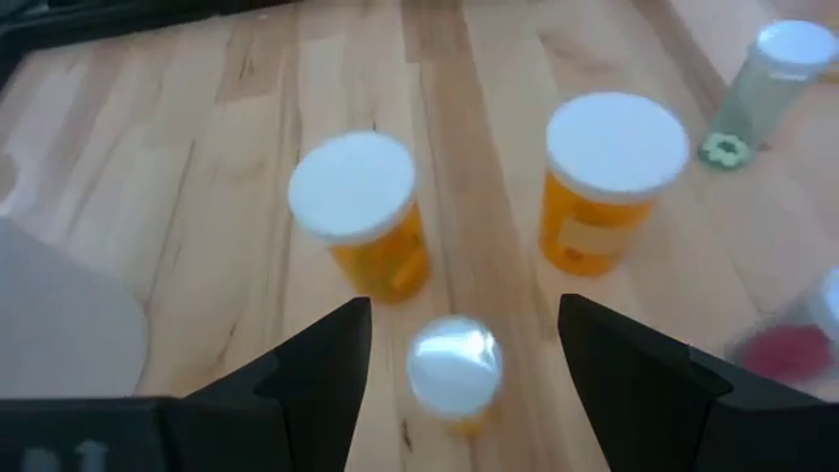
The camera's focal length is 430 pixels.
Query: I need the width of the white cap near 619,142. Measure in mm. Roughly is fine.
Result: 44
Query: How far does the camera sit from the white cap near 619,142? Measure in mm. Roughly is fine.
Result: 138
